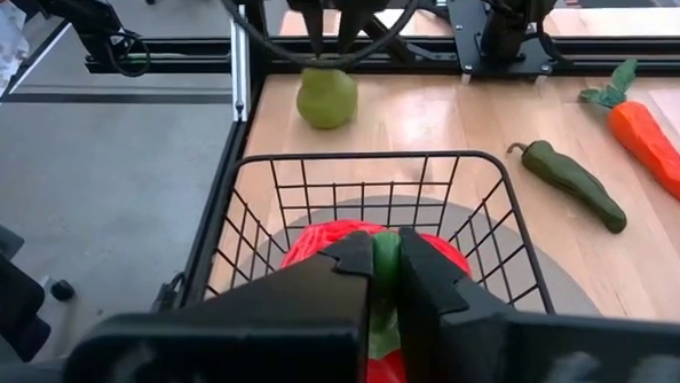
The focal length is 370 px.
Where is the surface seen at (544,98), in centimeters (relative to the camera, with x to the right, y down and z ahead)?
(28.9, -13.2, 52.4)

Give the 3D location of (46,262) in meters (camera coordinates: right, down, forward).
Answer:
(-1.033, 0.248, 1.274)

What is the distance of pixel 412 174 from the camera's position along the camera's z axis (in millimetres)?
453

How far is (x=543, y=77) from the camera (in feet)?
1.76

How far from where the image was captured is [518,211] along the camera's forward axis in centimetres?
26.6

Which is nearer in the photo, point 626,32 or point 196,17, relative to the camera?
point 626,32

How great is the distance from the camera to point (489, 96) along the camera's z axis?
1.745 ft

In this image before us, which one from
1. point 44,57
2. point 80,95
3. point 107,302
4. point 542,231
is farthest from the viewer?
point 44,57

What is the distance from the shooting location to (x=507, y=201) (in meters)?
0.42

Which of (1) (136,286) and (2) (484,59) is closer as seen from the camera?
(2) (484,59)

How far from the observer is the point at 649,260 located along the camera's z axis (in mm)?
371

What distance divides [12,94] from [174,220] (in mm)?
1337

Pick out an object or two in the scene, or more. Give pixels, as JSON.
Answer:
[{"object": "red pepper", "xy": [327, 237]}]

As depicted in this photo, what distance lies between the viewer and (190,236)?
1.32 metres

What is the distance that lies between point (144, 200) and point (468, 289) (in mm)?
1561

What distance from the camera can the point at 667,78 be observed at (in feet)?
1.76

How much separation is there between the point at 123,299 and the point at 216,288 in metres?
1.03

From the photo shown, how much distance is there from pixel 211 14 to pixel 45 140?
1.17 metres
